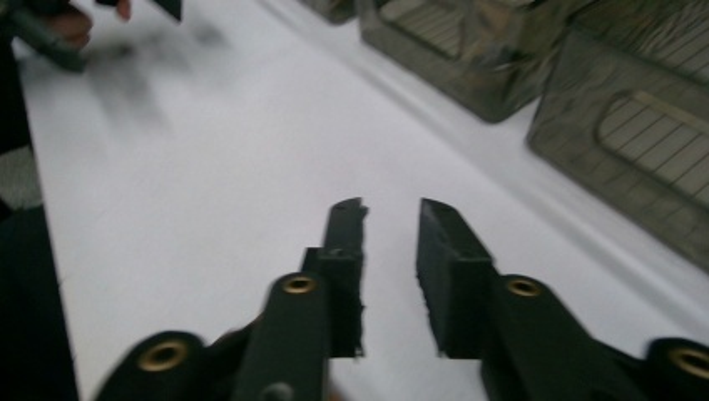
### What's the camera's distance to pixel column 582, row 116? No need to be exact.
Approximately 0.17 metres.

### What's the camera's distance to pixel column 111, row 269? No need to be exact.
Approximately 0.21 metres.

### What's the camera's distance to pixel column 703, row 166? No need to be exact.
Approximately 0.19 metres.

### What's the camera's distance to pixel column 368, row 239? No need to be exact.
Approximately 0.20 metres.

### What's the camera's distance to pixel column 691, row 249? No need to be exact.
Approximately 0.16 metres.

